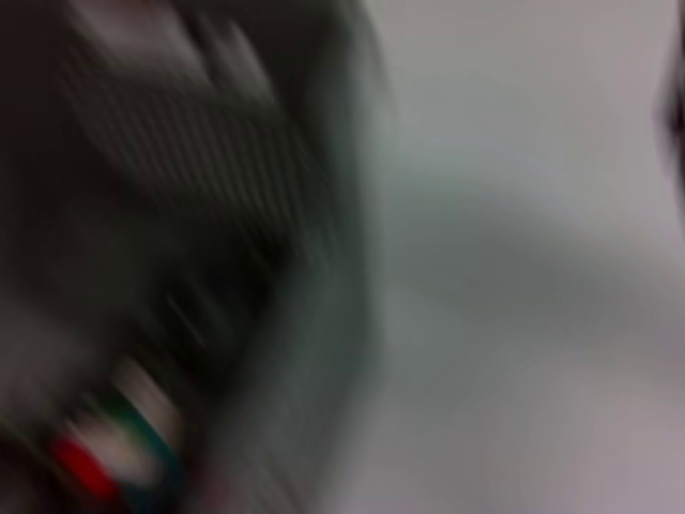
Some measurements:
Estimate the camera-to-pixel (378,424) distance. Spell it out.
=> thirty-eight centimetres
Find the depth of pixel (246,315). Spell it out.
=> forty-one centimetres
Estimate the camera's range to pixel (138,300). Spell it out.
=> forty-three centimetres
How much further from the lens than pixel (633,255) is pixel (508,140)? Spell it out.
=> seven centimetres
